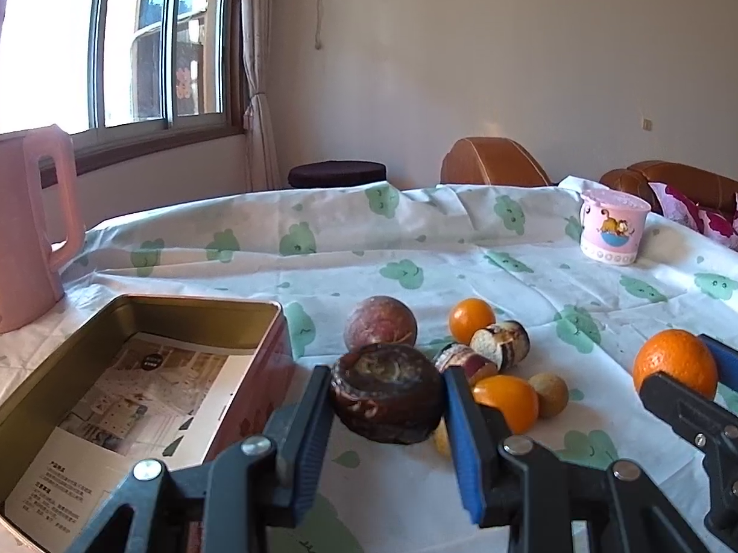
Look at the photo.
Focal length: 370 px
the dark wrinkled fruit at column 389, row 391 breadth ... 3.2 cm
